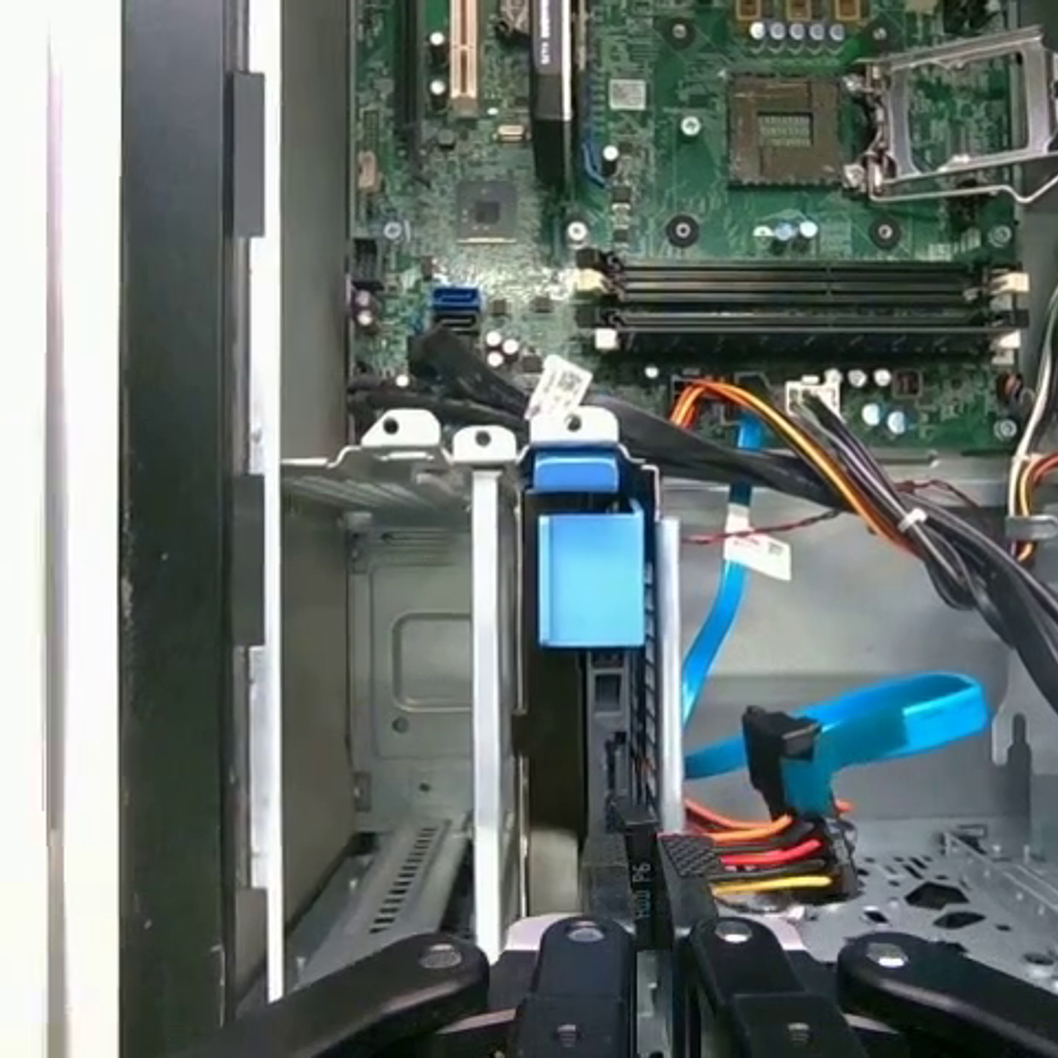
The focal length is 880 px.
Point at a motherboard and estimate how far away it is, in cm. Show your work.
Location: (616, 186)
Edges: (353, 227), (1015, 227)
Size in the image = 1015 - 353 = 662 px
Real size ≈ 24.3 cm
Distance = focal length * real size / size in the image = 880 * 24.3 / 662 = 32.3 cm
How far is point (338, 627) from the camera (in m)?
0.306
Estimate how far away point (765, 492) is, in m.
0.274
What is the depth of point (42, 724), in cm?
32.5
